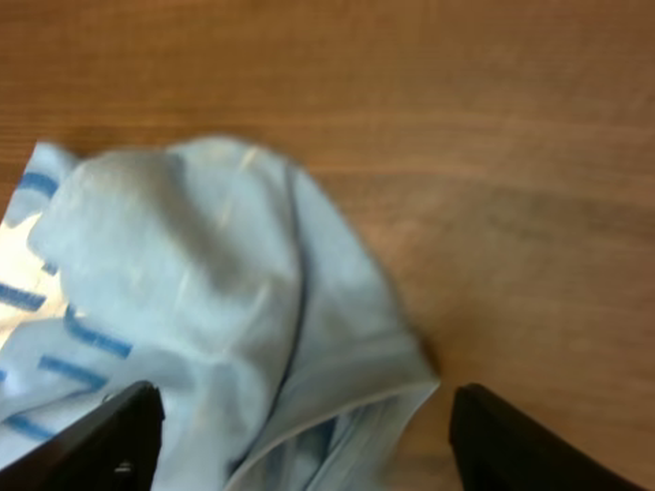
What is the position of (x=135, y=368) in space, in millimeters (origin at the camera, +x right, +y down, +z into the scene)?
(-78, 50, 177)

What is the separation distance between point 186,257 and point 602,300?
0.492 ft

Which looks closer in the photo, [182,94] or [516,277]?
[516,277]

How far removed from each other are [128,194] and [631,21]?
0.644ft

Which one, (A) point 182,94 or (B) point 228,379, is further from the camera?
(A) point 182,94

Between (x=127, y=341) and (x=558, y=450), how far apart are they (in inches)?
6.38

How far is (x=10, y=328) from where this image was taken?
0.623 feet

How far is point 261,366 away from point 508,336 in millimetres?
91

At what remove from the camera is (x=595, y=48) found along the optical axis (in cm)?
16.8

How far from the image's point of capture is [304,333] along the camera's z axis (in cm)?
17.2

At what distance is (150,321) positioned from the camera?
0.554 ft

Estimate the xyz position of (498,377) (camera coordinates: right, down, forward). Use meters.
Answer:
(0.062, 0.048, 0.163)

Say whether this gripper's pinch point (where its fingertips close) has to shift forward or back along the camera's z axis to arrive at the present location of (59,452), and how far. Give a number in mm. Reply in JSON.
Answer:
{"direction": "back", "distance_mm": 34}

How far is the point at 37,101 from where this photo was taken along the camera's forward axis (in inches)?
8.86

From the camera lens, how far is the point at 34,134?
22.3 centimetres

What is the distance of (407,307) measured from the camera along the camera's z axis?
17.3 cm

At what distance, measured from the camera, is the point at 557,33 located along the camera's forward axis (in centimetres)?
17.1

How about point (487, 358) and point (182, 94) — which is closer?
point (487, 358)

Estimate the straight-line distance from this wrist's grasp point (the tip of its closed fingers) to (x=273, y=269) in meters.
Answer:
0.08

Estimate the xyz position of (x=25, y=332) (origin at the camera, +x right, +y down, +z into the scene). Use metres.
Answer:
(-0.133, 0.038, 0.188)

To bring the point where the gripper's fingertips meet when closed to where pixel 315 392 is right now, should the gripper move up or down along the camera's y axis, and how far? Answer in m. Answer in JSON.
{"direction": "down", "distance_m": 0.019}

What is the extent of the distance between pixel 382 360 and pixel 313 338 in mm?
27

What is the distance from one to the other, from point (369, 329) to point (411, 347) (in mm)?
17

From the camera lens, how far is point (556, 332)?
0.527ft

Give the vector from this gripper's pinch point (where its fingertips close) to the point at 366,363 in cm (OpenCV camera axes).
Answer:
(1.9, 0.9, 7.1)
